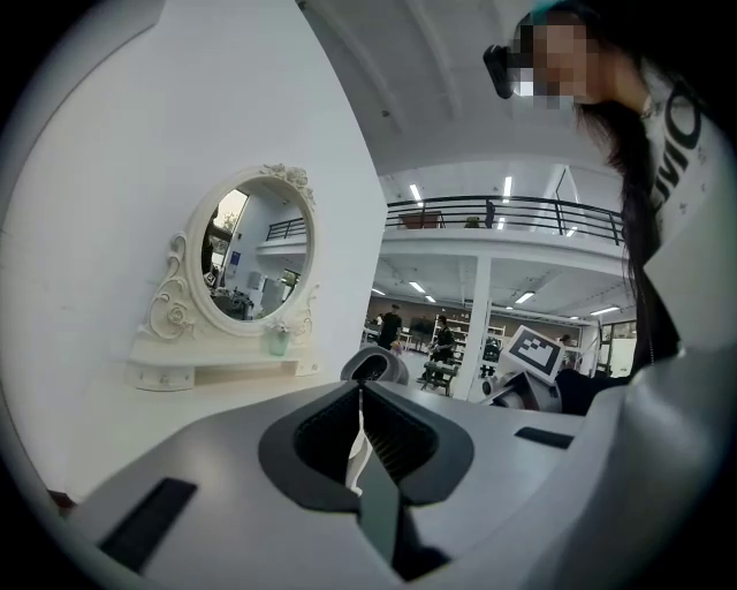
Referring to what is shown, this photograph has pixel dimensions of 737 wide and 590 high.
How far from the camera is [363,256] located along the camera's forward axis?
120.2 centimetres

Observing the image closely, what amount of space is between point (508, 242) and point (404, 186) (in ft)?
11.72

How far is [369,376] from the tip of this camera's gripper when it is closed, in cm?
6.7

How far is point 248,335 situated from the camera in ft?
1.87

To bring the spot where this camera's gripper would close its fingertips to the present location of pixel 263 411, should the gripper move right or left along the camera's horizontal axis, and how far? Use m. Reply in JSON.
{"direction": "left", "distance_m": 0.054}

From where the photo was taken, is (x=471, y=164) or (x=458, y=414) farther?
(x=471, y=164)

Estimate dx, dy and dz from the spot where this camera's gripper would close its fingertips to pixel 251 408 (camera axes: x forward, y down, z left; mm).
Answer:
(-46, 0, 62)

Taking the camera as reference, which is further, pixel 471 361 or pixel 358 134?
pixel 471 361

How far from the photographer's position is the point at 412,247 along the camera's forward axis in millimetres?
3192

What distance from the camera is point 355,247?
1.10 m

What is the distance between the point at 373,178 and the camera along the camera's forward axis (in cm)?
120.1

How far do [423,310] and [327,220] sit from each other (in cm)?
535.7

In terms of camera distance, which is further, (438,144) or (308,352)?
(438,144)

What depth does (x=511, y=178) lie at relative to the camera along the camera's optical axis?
317.4 centimetres

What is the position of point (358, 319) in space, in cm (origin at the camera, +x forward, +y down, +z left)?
(126.7, 18.2, 5.8)

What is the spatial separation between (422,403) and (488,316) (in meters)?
2.98

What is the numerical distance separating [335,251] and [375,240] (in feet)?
1.73

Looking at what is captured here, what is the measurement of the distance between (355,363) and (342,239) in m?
0.90

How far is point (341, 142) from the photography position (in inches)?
32.82

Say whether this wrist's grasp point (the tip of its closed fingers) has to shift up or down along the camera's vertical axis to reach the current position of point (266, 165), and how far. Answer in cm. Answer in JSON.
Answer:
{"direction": "up", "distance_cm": 54.0}

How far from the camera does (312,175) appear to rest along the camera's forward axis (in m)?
0.70

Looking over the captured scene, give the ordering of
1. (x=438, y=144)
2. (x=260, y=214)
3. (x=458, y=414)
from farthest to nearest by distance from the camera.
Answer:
(x=438, y=144), (x=260, y=214), (x=458, y=414)

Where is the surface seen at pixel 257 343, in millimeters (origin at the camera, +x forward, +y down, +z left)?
(603, 192, 427)

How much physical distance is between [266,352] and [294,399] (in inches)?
25.51

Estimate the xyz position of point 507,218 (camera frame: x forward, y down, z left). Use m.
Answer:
(2.850, -1.590, -2.910)

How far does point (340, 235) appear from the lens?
3.100 feet

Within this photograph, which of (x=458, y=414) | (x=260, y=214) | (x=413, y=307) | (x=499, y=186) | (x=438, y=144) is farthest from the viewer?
(x=413, y=307)
